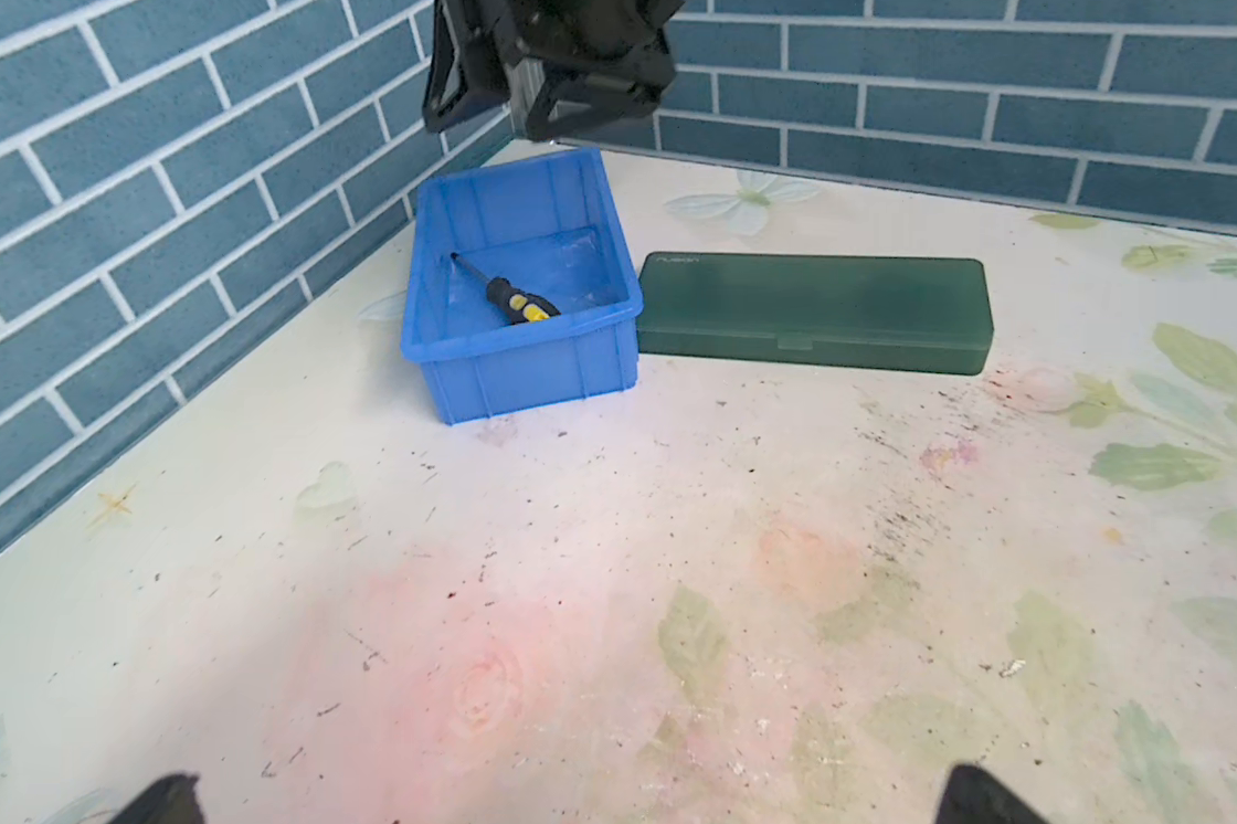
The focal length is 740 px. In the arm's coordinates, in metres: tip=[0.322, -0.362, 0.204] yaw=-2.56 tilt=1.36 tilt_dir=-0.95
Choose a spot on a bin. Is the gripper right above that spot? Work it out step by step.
Bin: at (516, 371)
Where the gripper would land: below the picture
Error right in the picture ≈ -0.060 m
Error up in the picture ≈ 0.264 m
Picture right, in the arm's axes = (cos(yaw), sin(yaw)) = (cos(-2.56), sin(-2.56)) = (-0.836, -0.549)
Picture up, in the arm's axes = (-sin(yaw), cos(yaw)) = (0.549, -0.836)
Move = error right × picture right + error up × picture up = -0.060 × (-0.836, -0.549) + 0.264 × (0.549, -0.836) = (0.195, -0.188) m
Target = tip + move = (0.322, -0.362) + (0.195, -0.188) = (0.517, -0.550) m
Length of the move = √(0.195² + (-0.188)²) = 0.271 m
Lined up (within 0.02 m)? 0.271 ≥ 0.02, so no
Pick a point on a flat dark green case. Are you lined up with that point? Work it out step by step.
Flat dark green case: at (816, 312)
Where the gripper would land: below the picture
Error right in the picture ≈ 0.112 m
Error up in the picture ≈ 0.297 m
Picture right, in the arm's axes = (cos(yaw), sin(yaw)) = (cos(-2.56), sin(-2.56)) = (-0.836, -0.549)
Picture up, in the arm's axes = (-sin(yaw), cos(yaw)) = (0.549, -0.836)
Move = error right × picture right + error up × picture up = 0.112 × (-0.836, -0.549) + 0.297 × (0.549, -0.836) = (0.069, -0.310) m
Target = tip + move = (0.322, -0.362) + (0.069, -0.310) = (0.391, -0.672) m
Length of the move = √(0.069² + (-0.310)²) = 0.318 m
Lined up (within 0.02 m)? 0.318 ≥ 0.02, so no
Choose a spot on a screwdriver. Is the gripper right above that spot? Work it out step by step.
Screwdriver: at (513, 297)
Where the gripper would land: below the picture
Error right in the picture ≈ -0.071 m
Error up in the picture ≈ 0.353 m
Picture right, in the arm's axes = (cos(yaw), sin(yaw)) = (cos(-2.56), sin(-2.56)) = (-0.836, -0.549)
Picture up, in the arm's axes = (-sin(yaw), cos(yaw)) = (0.549, -0.836)
Move = error right × picture right + error up × picture up = -0.071 × (-0.836, -0.549) + 0.353 × (0.549, -0.836) = (0.253, -0.256) m
Target = tip + move = (0.322, -0.362) + (0.253, -0.256) = (0.575, -0.618) m
Length of the move = √(0.253² + (-0.256)²) = 0.360 m
Lined up (within 0.02 m)? 0.360 ≥ 0.02, so no
